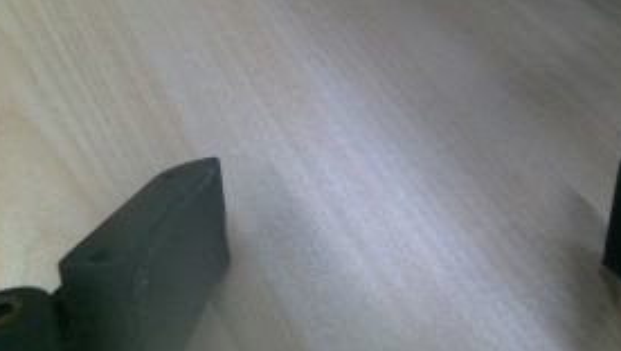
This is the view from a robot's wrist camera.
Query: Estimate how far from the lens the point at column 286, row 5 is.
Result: Approximately 13.8 centimetres
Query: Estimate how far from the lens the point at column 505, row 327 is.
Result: Approximately 9.2 centimetres
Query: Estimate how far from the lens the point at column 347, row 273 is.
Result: Approximately 10.1 centimetres
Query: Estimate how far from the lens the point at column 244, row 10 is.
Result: Approximately 13.9 centimetres
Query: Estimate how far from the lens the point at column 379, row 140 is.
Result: Approximately 11.4 centimetres
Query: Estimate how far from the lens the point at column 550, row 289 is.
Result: Approximately 9.4 centimetres
